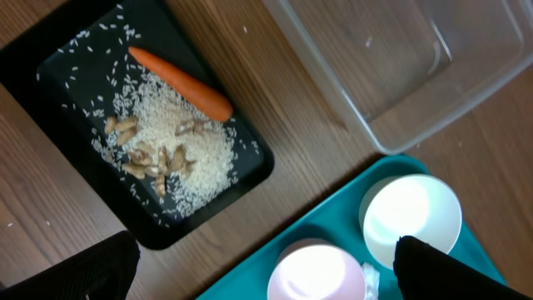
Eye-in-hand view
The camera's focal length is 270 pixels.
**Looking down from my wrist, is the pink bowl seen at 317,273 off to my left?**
no

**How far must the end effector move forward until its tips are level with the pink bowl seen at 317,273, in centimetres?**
The pink bowl seen at 317,273 is 18.3 cm ahead.

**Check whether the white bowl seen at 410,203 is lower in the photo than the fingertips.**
No.

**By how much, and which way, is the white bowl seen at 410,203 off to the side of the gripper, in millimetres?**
It comes to 187 mm to the right.

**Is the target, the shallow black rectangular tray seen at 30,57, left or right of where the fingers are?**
Going by the photo, left.

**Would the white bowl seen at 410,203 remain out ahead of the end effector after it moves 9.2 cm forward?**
yes

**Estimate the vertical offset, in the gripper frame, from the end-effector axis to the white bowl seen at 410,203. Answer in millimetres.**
The gripper should go 145 mm down.

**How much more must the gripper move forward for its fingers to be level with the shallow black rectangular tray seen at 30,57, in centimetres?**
23.9 cm ahead.

